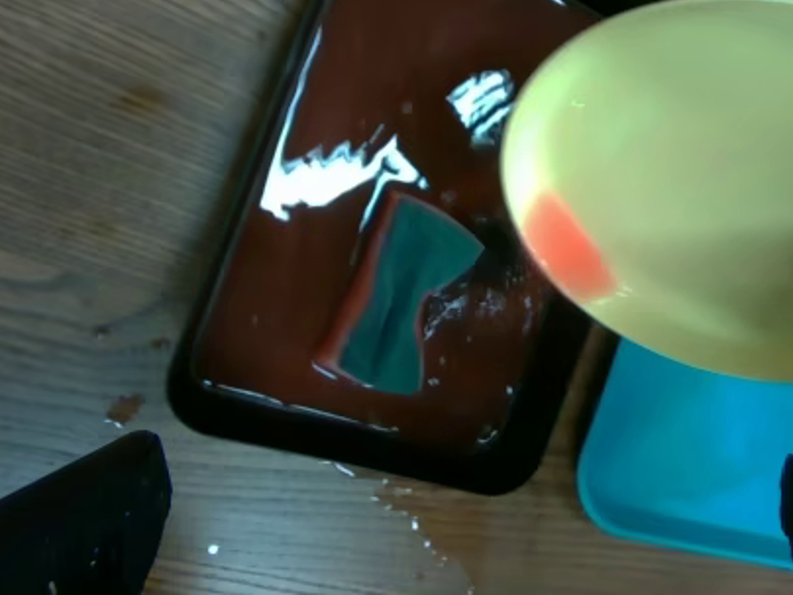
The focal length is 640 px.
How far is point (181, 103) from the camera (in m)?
0.29
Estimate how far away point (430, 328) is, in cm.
34.0
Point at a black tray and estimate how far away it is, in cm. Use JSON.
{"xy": [240, 262], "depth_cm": 30.2}
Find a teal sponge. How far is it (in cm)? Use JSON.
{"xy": [401, 289], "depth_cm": 33.0}
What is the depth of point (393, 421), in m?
0.34
